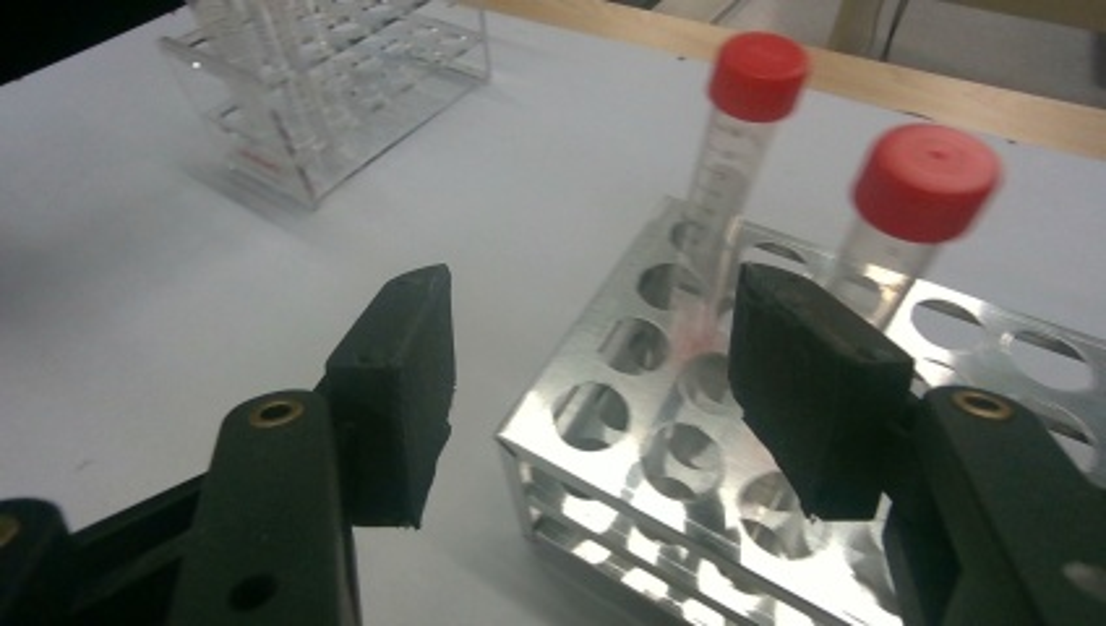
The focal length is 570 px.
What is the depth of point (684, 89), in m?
0.36
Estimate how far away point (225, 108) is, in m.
0.28
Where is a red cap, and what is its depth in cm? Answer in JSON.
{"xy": [762, 66], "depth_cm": 12.4}
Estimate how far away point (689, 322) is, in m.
0.15
